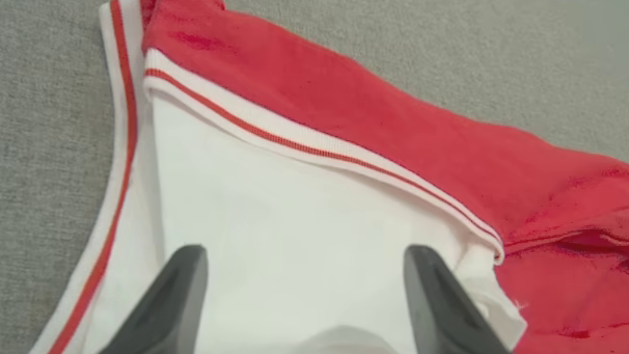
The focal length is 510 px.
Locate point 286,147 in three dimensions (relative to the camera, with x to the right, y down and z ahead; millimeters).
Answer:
(-10, -11, 192)

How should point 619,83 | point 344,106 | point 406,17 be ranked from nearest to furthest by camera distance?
point 344,106 < point 406,17 < point 619,83

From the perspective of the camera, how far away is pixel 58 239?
0.154 meters

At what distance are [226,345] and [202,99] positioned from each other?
3.25 inches

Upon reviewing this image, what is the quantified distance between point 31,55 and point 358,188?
12.9 centimetres

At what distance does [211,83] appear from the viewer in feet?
0.591

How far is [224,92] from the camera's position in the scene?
18.3 centimetres

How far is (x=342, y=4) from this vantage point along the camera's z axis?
281mm

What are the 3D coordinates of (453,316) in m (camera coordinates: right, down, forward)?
(0.024, 0.024, 0.086)

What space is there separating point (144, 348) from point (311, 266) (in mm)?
109

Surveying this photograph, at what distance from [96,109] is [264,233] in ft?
0.244

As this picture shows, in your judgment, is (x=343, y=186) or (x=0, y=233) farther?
(x=343, y=186)

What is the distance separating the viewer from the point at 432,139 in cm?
23.3

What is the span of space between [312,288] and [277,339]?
0.023 meters

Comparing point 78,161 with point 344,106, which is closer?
point 78,161

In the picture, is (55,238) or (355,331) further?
(355,331)

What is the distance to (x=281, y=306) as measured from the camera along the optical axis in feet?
0.558

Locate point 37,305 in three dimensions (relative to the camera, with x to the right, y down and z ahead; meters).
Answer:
(-0.082, 0.038, 0.143)

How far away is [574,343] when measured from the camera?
0.753ft

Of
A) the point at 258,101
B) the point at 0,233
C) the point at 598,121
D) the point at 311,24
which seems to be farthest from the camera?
the point at 598,121

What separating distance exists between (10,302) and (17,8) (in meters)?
0.109

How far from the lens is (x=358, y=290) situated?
0.186 metres

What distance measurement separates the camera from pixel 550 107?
338 mm
